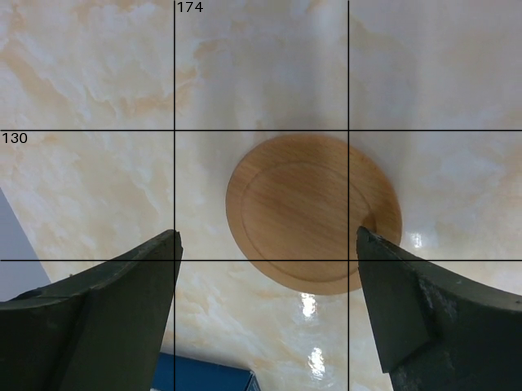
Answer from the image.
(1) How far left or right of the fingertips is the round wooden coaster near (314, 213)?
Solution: Right by 0.9 in.
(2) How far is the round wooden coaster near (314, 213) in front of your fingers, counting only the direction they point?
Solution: 0.6 in.
